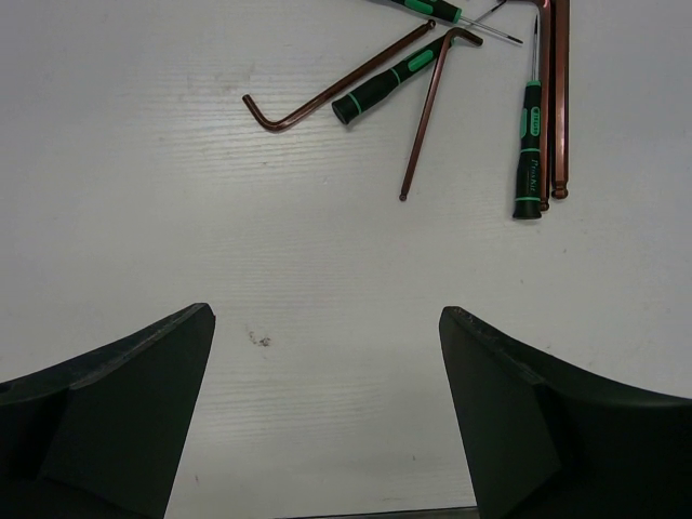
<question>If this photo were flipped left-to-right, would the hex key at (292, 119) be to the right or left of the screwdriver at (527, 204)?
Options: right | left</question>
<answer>right</answer>
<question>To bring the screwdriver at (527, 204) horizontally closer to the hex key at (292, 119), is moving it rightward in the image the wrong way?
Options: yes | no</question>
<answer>yes</answer>
